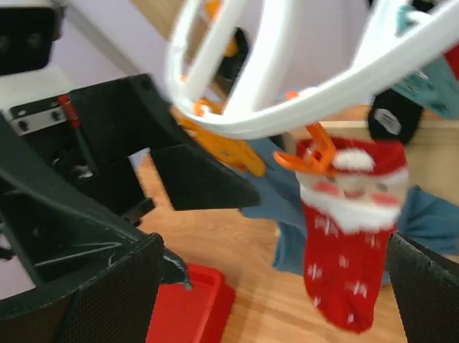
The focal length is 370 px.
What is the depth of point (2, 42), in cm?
18.8
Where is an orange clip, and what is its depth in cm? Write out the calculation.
Position in the image: (317, 161)
Endpoints: (292, 171), (330, 138)
Apparent size = sqrt((330 - 292)^2 + (171 - 138)^2) = 50 px
Actual size ≈ 3.0 cm
Distance from the camera = focal length * actual size / apparent size = 370 * 3.0 / 50 = 22.2 cm
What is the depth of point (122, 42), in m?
0.891
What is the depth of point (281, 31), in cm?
20.0
